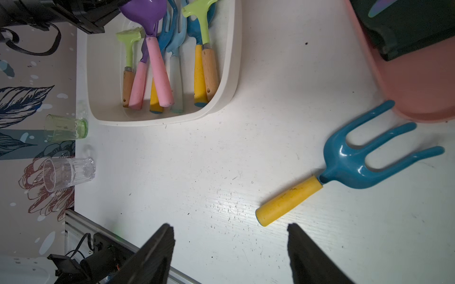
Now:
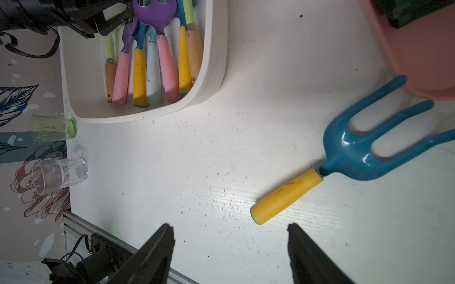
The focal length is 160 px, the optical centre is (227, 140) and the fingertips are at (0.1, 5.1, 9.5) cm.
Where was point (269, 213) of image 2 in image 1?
[273, 215]
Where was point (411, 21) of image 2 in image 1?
[398, 55]
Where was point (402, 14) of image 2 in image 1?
[390, 50]
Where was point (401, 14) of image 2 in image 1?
[390, 50]
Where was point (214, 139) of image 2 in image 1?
[223, 146]
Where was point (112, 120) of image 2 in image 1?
[130, 124]
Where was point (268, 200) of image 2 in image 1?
[272, 203]
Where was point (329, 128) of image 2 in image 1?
[329, 141]
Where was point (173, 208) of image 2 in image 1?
[180, 210]
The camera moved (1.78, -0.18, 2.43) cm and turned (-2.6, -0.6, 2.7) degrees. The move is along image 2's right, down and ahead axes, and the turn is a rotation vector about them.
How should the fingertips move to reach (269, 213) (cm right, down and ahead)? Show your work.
In image 1: (273, 215)
Lens distortion: small
Without the rotation = (273, 215) rotated by (2.6, 0.6, -2.7) degrees = (277, 204)
Disparity in y = 204 - 213 = -9 px, too small to triangulate
Depth by eye ~ 20.6 cm
Right of the camera ~ 5.4 cm
Down from the camera ~ 8.8 cm
From the fingertips = (right, down, depth) - fingertips = (5.4, 8.8, 20.6) - (0.1, 5.1, 9.5) = (5.3, 3.7, 11.1) cm
Between the fingers? no
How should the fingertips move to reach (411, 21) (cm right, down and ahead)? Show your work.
In image 1: (398, 55)
Lens distortion: small
Without the rotation = (398, 55) rotated by (2.6, 0.6, -2.7) degrees = (402, 36)
Disparity in y = 36 - 21 = 15 px
Pixels from centre = 36 - 140 = -104 px
Depth = (focal length * move down - pixels from centre * move ahead) / disparity = (160 * (-0.18) - (-104) * 2.43) / 15 = (-28.8 - (-252.72)) / 15 = 223.92 / 15 = 14.9 cm
Right of the camera ~ 17.2 cm
Down from the camera ~ -10.4 cm
From the fingertips = (right, down, depth) - fingertips = (17.2, -10.4, 14.9) - (0.1, 5.1, 9.5) = (17.1, -15.5, 5.4) cm
Between the fingers? no
